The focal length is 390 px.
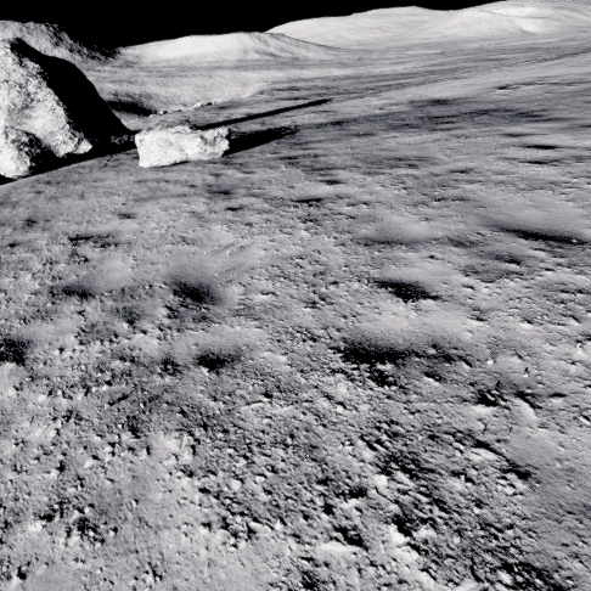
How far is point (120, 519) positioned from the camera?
2364mm

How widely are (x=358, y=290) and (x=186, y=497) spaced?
8.24 feet

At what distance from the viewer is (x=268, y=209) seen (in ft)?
21.8

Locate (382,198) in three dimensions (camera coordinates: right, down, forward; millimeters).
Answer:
(1413, -1609, 6358)

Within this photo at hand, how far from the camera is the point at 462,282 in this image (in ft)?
13.2

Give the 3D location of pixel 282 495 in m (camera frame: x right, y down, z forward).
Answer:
(-0.08, 1.15, 2.39)

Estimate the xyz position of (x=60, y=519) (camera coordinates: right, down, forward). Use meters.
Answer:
(-1.42, 1.34, 2.40)

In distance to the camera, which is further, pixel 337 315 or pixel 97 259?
pixel 97 259

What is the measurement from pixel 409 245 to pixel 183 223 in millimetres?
3891

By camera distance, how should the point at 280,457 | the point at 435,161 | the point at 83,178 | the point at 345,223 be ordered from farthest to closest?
the point at 83,178 > the point at 435,161 > the point at 345,223 > the point at 280,457

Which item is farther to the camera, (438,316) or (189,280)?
(189,280)

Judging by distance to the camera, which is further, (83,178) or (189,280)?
(83,178)

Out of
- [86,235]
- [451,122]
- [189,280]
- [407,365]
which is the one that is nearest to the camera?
[407,365]

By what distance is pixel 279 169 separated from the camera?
9.12 m

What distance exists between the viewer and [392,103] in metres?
17.1

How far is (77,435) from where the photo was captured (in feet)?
9.58

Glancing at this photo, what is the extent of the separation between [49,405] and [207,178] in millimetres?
7292

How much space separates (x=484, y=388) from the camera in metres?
2.89

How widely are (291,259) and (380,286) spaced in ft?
4.19

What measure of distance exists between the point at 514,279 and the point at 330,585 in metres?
3.20

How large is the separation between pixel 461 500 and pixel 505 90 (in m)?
16.6

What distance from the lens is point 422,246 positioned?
4.79 m

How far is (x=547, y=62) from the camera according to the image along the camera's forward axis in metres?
19.3
